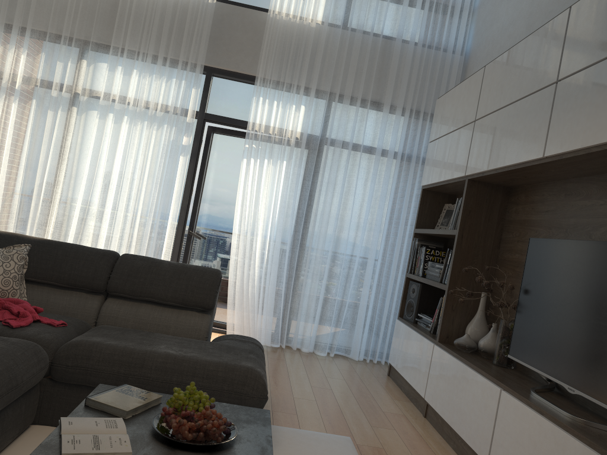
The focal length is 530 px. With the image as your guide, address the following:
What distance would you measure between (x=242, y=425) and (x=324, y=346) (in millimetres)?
2930

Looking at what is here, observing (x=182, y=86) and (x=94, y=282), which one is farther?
(x=182, y=86)

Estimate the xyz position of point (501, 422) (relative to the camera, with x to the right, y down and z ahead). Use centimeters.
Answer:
(97, 95, 257)

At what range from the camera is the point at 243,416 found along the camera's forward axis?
206 cm

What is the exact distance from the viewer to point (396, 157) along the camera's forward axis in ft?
16.3

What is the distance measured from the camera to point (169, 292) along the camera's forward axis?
3146 millimetres

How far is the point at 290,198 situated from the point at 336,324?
1258 mm

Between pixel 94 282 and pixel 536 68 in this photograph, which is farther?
pixel 94 282

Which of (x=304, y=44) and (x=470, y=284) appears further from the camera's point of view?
(x=304, y=44)

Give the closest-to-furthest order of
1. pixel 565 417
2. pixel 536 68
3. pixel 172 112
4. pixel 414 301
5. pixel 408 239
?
pixel 565 417 < pixel 536 68 < pixel 414 301 < pixel 172 112 < pixel 408 239

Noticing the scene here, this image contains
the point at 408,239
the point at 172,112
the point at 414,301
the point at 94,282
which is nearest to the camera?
the point at 94,282

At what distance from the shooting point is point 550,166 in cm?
273

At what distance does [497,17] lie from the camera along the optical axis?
4.53m

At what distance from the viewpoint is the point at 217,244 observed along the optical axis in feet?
17.2

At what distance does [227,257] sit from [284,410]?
7.44 feet

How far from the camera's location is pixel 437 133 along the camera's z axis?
445 cm

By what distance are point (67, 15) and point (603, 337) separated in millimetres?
4774

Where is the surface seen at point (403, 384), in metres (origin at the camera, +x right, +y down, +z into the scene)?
(0.80, 1.25, 4.17)

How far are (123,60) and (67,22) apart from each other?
22.9 inches

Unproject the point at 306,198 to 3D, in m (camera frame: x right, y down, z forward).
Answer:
(0.02, -0.27, 4.87)

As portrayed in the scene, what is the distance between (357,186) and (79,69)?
110 inches

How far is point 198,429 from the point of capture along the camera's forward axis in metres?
1.75

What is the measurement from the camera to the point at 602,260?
2.36m
